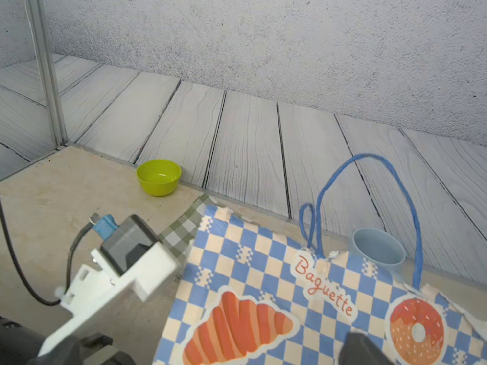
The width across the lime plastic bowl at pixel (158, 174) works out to 10.1 cm.
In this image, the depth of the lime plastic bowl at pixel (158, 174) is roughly 81.5 cm.
